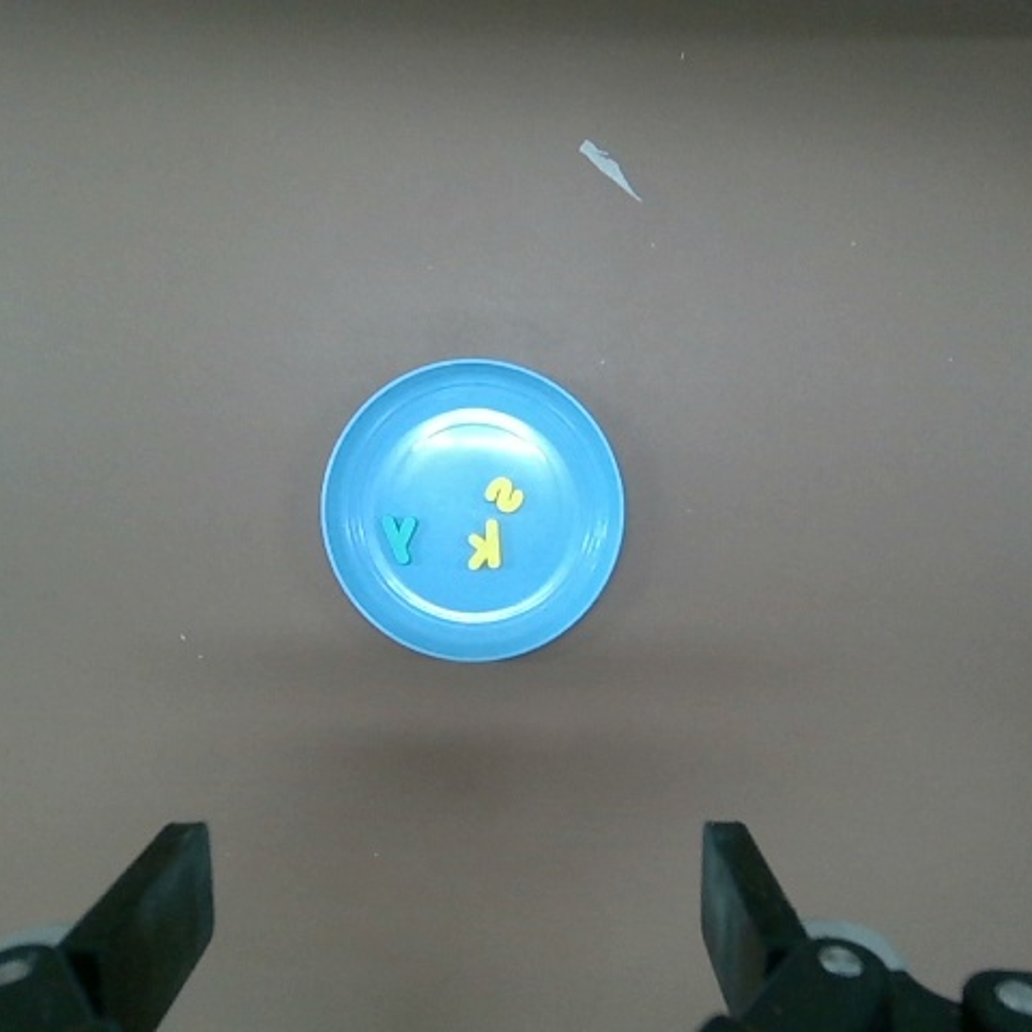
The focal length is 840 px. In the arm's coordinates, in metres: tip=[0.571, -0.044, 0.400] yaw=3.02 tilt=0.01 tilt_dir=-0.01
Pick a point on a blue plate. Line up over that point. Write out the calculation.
Blue plate: pixel (474, 495)
Where the gripper would land: (502, 565)
Offset right in the image: about -0.018 m
Offset up in the image: about 0.047 m
Image right, in the arm's axes = (cos(yaw), sin(yaw)) = (cos(3.02), sin(3.02)) = (-0.993, 0.121)
Image up, in the arm's axes = (-sin(yaw), cos(yaw)) = (-0.121, -0.993)
Move = offset right * image right + offset up * image up = -0.018 * (-0.993, 0.121) + 0.047 * (-0.121, -0.993) = (0.012, -0.049) m
New position = tip + move = (0.571, -0.044) + (0.012, -0.049) = (0.583, -0.093) m
Distance to move = sqrt(0.012^2 + (-0.049)^2) = 0.050 m
Already lined up (within 0.02 m)? 0.050 >= 0.02, so no
